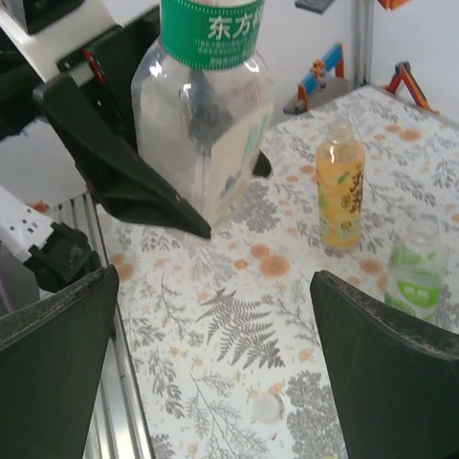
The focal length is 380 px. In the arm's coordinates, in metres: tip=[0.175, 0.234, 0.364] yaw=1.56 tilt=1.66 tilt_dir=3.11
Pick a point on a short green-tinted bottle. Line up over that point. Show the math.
Short green-tinted bottle: at (416, 269)
Where the gripper would land: below the image
Gap right in the image: about 0.163 m
Gap up in the image: about 0.163 m
Image right, in the arm's axes = (cos(yaw), sin(yaw)) = (cos(1.56), sin(1.56)) = (0.011, 1.000)
Image up, in the arm's axes = (-sin(yaw), cos(yaw)) = (-1.000, 0.011)
Move = gap right * image right + gap up * image up = 0.163 * (0.011, 1.000) + 0.163 * (-1.000, 0.011) = (-0.161, 0.165) m
Target = tip + move = (0.175, 0.234) + (-0.161, 0.165) = (0.014, 0.399) m
Length of the move = sqrt((-0.161)^2 + 0.165^2) = 0.231 m
Lined up before moving (within 0.02 m)? 0.231 >= 0.02, so no
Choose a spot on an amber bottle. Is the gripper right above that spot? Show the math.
Amber bottle: at (339, 183)
Where the gripper would land: below the image
Gap right in the image: about 0.112 m
Gap up in the image: about 0.293 m
Image right, in the arm's axes = (cos(yaw), sin(yaw)) = (cos(1.56), sin(1.56)) = (0.011, 1.000)
Image up, in the arm's axes = (-sin(yaw), cos(yaw)) = (-1.000, 0.011)
Move = gap right * image right + gap up * image up = 0.112 * (0.011, 1.000) + 0.293 * (-1.000, 0.011) = (-0.292, 0.115) m
Target = tip + move = (0.175, 0.234) + (-0.292, 0.115) = (-0.117, 0.349) m
Length of the move = sqrt((-0.292)^2 + 0.115^2) = 0.314 m
Lined up (within 0.02 m)? 0.314 >= 0.02, so no
